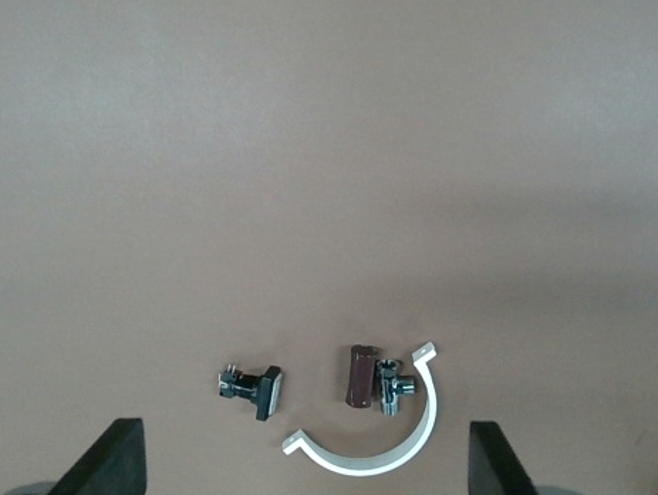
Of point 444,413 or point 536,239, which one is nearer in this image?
point 536,239

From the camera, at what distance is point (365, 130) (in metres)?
0.56

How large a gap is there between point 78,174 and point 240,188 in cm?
16.6

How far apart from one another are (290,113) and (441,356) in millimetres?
304

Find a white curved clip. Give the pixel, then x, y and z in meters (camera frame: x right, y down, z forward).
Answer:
(371,468), at (0.047, 0.243, 0.603)

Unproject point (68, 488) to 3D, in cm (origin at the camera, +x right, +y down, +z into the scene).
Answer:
(-5.5, 5.1, 11.8)

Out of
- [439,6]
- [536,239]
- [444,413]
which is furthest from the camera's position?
[444,413]

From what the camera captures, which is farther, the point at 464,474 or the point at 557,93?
the point at 464,474

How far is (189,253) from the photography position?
0.58 meters

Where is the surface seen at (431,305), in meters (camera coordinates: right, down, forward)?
(0.110, 0.062, 0.589)

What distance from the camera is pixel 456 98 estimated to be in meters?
0.55

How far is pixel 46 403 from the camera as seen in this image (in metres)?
0.61

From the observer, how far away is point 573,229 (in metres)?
0.57

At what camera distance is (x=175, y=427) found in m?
0.62

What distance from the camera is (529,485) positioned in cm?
11.5

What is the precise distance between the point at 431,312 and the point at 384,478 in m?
0.20

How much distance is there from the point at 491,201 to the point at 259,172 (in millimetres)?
241

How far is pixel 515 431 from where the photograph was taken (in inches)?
24.22
